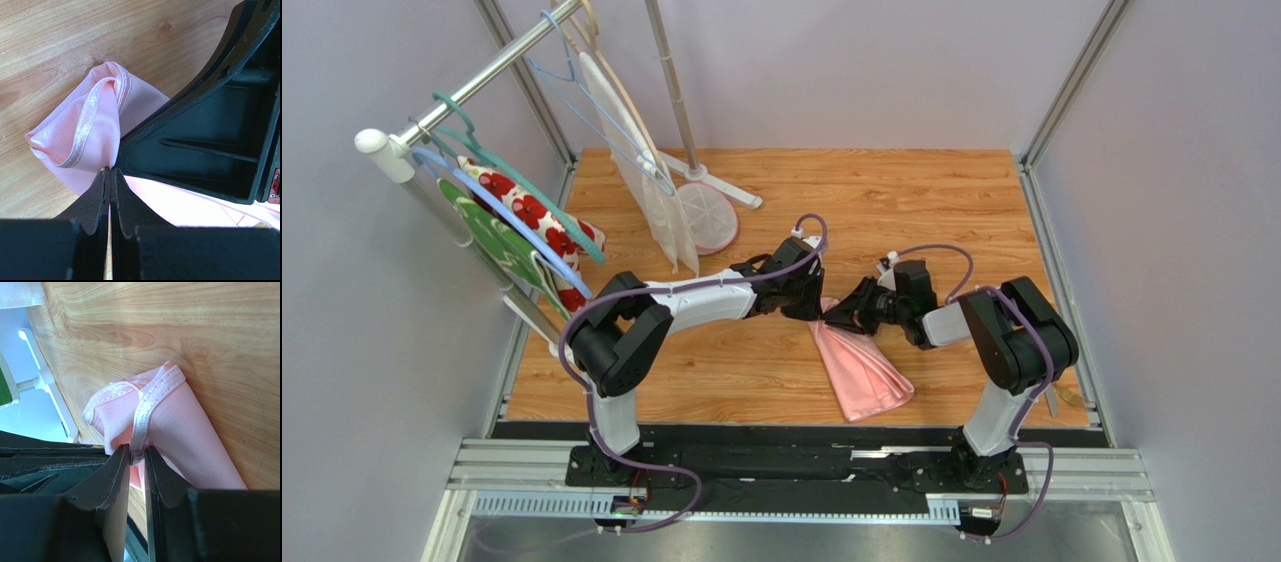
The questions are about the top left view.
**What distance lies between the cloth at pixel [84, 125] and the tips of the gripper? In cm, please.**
3.4 cm

